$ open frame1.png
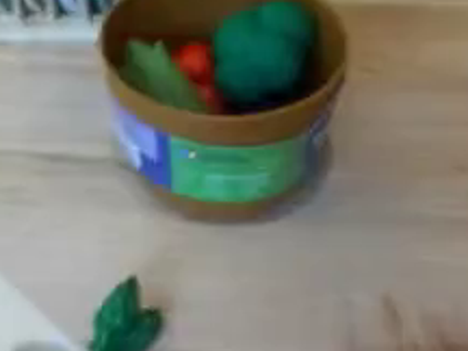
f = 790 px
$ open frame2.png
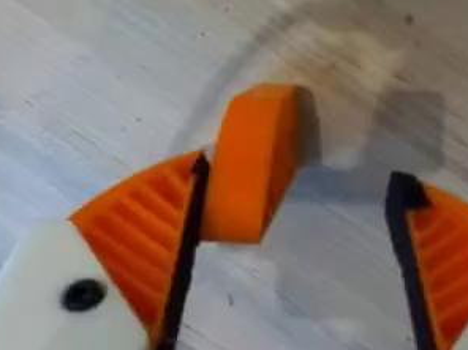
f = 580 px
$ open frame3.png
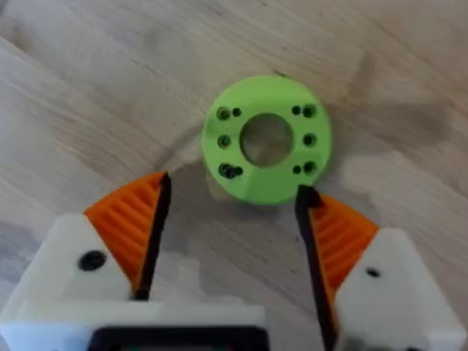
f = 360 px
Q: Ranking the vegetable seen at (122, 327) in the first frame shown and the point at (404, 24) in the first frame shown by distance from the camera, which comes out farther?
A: point at (404, 24) in the first frame shown
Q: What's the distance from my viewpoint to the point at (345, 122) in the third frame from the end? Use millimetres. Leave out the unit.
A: 539
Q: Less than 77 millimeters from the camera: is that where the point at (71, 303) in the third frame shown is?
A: no
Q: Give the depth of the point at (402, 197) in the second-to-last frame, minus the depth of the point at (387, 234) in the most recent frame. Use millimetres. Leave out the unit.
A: 30
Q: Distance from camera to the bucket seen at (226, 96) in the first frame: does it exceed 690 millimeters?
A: no
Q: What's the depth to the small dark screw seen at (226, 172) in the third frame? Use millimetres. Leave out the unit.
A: 248
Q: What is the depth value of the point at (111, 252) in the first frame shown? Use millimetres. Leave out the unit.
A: 459
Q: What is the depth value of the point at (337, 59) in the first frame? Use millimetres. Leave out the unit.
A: 454
